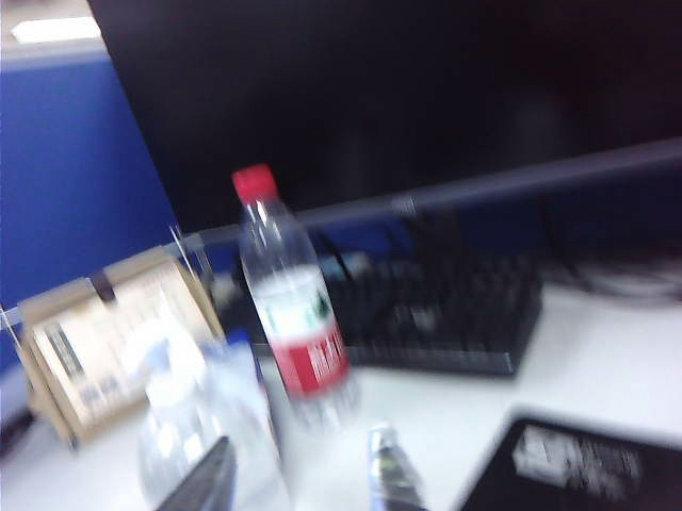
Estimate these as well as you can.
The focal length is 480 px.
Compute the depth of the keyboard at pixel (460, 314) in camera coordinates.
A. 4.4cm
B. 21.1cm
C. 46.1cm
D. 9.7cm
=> C
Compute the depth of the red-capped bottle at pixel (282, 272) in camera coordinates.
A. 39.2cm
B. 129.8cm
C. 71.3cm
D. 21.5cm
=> A
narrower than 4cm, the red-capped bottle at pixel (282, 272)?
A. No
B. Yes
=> A
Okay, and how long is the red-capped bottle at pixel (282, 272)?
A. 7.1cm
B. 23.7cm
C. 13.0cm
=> B
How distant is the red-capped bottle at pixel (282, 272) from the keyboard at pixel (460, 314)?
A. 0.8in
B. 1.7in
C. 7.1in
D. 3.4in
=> C
